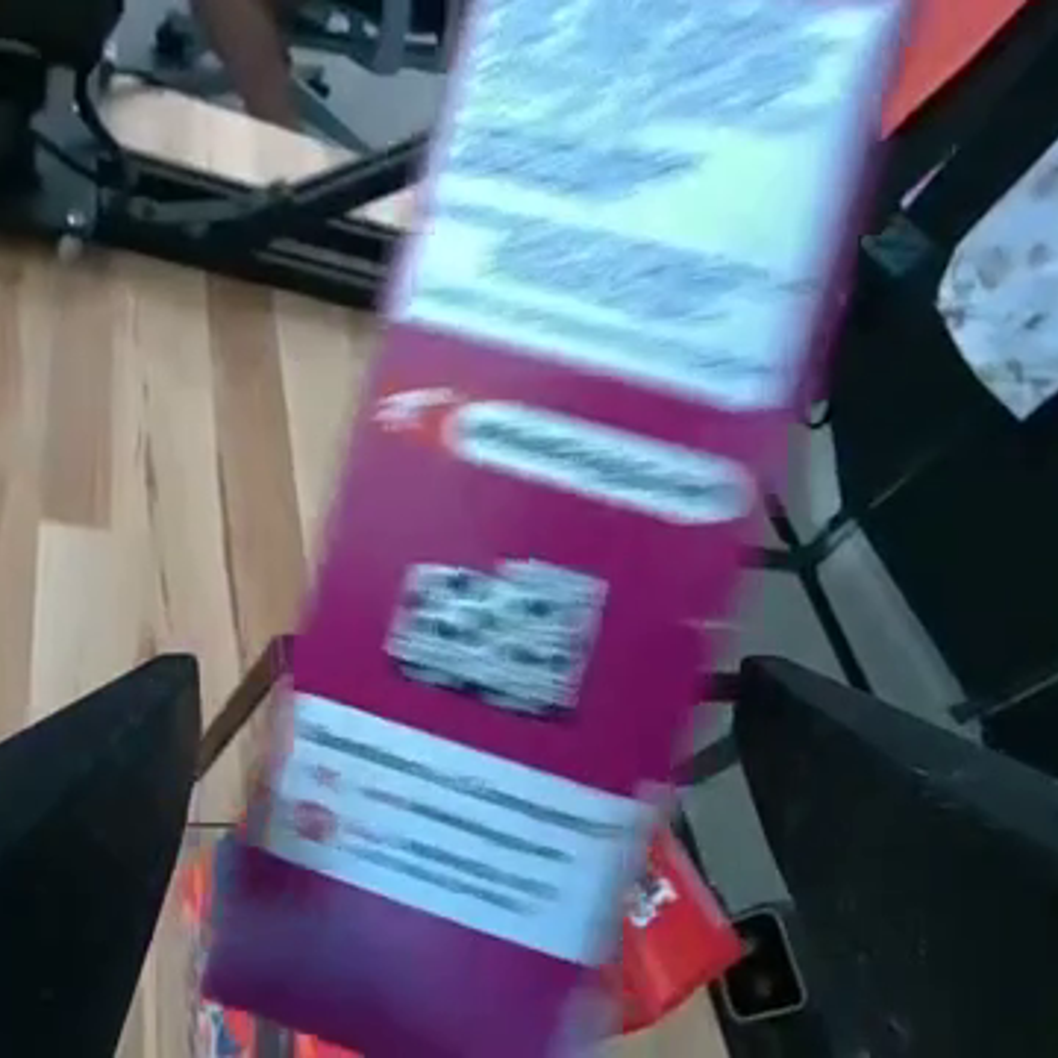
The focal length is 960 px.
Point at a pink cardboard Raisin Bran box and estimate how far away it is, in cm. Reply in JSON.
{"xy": [612, 307], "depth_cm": 8.6}
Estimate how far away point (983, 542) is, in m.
2.14
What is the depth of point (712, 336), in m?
0.08
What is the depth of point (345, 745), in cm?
9.2
